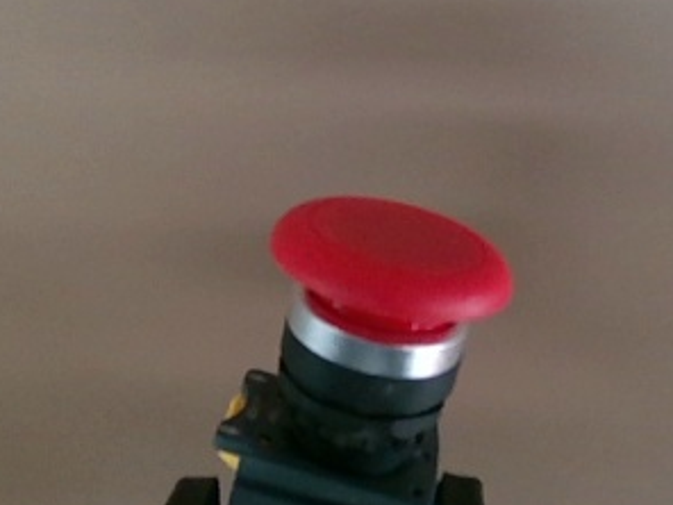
Depth-wise, how much farther is the surface at (630,401) than the button at (389,255) in centimetres? -> Relative to the camera, the surface at (630,401) is deeper than the button at (389,255) by 24.0 centimetres.
What's the z-distance of the surface at (655,98) from the camera in centimetres? -> In camera coordinates, the surface at (655,98) has a depth of 34.0 centimetres.
Where along the depth axis is the surface at (451,30), counting from the camera in centimetres? -> From where the picture was taken, the surface at (451,30) is about 34.4 centimetres away.
What's the camera depth reading for the surface at (621,269) in centimetres? -> The surface at (621,269) is at a depth of 36.7 centimetres.
What's the depth to the surface at (615,353) in centimetres? -> Measured from the camera, the surface at (615,353) is 38.0 centimetres away.
What depth does the camera see the surface at (246,194) at in centimetres? -> The range from the camera to the surface at (246,194) is 38.3 centimetres.
How far away from the viewer does the surface at (578,349) sit in centimetres? -> The estimated depth of the surface at (578,349) from the camera is 38.3 centimetres.
